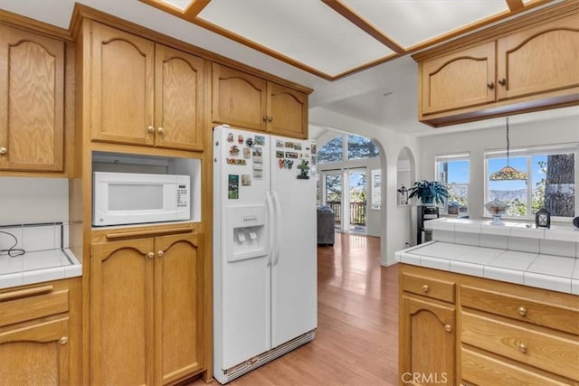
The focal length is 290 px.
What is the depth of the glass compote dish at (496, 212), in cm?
275.6
